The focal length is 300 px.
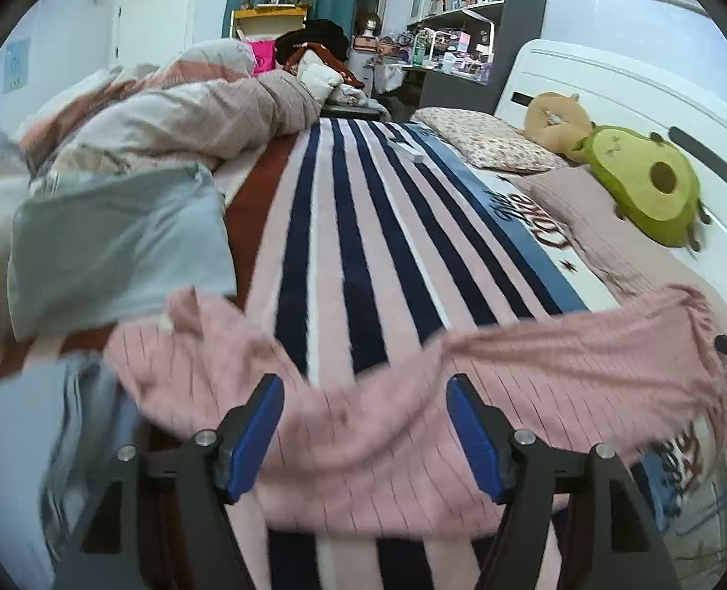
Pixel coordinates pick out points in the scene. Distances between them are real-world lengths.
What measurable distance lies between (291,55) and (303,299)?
1.923 meters

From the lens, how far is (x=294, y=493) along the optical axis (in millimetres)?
149

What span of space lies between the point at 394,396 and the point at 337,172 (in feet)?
1.709

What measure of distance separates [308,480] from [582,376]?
282 mm

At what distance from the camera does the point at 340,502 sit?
0.486 feet

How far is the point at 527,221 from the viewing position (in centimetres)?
53.7

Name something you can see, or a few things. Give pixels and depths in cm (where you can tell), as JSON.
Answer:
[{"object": "striped bed blanket", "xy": [348, 226], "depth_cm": 42.9}, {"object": "rumpled duvet", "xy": [173, 115], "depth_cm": 36.8}, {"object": "white headboard", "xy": [634, 104]}, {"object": "light blue garment", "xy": [115, 245], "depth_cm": 23.9}, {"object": "green avocado plush", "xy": [645, 182]}]

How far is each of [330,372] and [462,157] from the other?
0.801m

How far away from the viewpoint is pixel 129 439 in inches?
5.06

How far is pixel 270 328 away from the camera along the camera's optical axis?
10.64 inches

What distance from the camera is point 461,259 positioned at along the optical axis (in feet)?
1.320

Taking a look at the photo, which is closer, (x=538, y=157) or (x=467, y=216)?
(x=467, y=216)

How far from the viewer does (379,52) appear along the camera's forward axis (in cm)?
197.8

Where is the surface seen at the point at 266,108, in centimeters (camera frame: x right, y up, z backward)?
(-22.0, 42.1, -54.9)

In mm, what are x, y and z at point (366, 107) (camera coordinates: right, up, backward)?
(15, 1178, -1602)

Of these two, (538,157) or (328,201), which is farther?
(538,157)

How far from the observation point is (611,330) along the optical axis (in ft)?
0.933

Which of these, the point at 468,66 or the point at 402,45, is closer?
the point at 468,66
